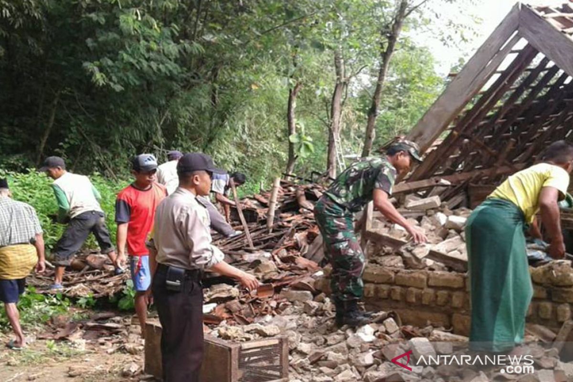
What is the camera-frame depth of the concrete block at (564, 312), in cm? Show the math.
Edges: (564, 303), (564, 322)
True size across the line of sight ≈ 14.9 cm
Size in pixels = 322 - 303 = 19 px
Focal length ≈ 590 px
Depth = focal length * true size / size in pixels = 590 * 14.9 / 19 = 462.7 cm
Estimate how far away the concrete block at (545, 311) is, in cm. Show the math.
Edges: (545, 301), (545, 319)
True size across the line of sight ≈ 14.5 cm
Size in pixels = 319 - 301 = 18 px
Depth = focal length * true size / size in pixels = 590 * 14.5 / 18 = 475.3 cm
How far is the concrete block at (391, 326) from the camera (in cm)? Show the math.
Edges: (386, 318), (394, 332)
True size across the line of sight ≈ 14.8 cm
Size in pixels = sqrt((394 - 386)^2 + (332 - 318)^2) = 16 px
Depth = focal length * true size / size in pixels = 590 * 14.8 / 16 = 545.8 cm
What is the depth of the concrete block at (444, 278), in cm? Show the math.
Edges: (427, 278), (466, 281)
True size across the line of sight ≈ 35.3 cm
Size in pixels = sqrt((466 - 427)^2 + (281 - 278)^2) = 39 px
Depth = focal length * true size / size in pixels = 590 * 35.3 / 39 = 534.0 cm
